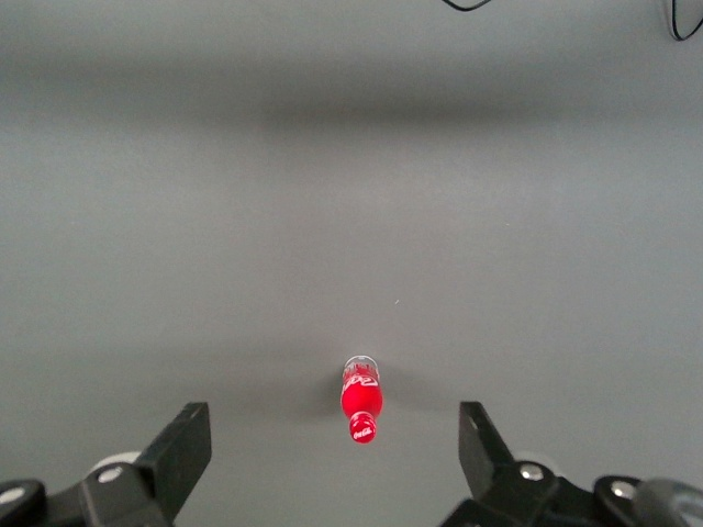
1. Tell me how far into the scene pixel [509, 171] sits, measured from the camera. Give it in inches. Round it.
24 inches.
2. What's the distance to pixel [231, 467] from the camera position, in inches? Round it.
26 inches.
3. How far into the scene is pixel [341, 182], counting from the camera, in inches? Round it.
24 inches.
